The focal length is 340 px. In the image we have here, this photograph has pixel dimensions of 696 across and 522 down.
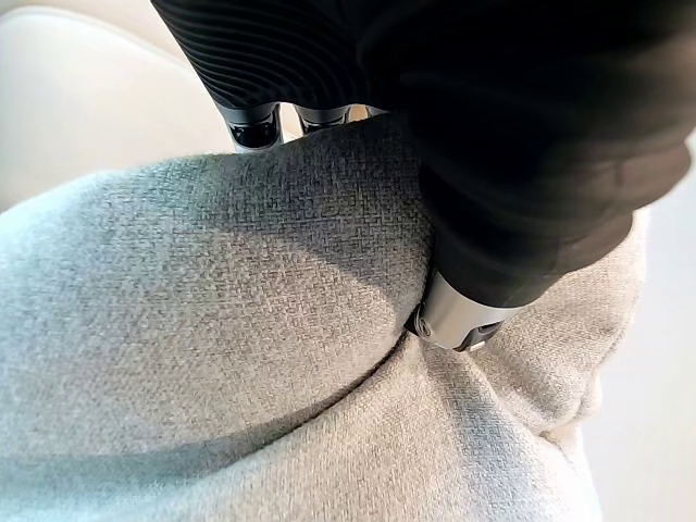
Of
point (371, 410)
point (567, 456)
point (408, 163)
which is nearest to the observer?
point (408, 163)

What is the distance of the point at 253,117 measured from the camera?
10.8 cm

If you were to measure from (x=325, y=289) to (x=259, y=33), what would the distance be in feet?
0.160

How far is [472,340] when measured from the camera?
8.7 centimetres

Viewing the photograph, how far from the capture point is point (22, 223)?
7.8cm

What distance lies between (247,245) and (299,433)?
4.9 cm

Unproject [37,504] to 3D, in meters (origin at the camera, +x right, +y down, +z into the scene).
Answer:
(-0.080, 0.057, 0.084)

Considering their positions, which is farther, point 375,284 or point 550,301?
point 550,301

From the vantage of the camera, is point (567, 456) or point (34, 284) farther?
point (567, 456)

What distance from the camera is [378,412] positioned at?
0.090 m

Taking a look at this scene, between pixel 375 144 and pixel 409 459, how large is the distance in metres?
0.081

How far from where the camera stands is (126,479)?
0.286 feet

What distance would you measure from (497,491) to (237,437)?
7.4 cm

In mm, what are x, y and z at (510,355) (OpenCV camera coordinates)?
(49, 23, 105)

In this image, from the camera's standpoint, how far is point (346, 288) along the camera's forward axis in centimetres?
7.0

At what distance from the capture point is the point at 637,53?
35 mm

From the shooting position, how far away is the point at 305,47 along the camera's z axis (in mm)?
64

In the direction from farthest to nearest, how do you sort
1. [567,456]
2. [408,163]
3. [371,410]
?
[567,456] → [371,410] → [408,163]

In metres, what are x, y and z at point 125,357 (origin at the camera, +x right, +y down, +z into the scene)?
(-0.054, 0.018, 0.080)

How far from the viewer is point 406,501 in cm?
8.9

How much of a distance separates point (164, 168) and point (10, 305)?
0.157ft

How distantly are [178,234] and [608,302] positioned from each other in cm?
11.5
